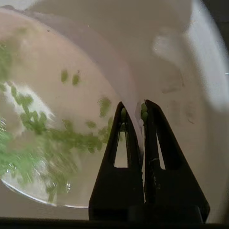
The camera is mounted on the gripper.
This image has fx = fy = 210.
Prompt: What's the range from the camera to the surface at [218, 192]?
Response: Around 27.0 cm.

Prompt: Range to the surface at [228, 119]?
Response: The surface at [228, 119] sits about 26.3 cm away.

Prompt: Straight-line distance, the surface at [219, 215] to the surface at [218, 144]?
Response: Estimated: 9.7 cm.

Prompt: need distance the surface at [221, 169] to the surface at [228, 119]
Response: Close to 6.8 cm.

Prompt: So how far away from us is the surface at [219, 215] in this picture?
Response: 27.1 cm, roughly.

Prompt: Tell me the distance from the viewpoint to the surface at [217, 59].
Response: That's 25.9 cm.

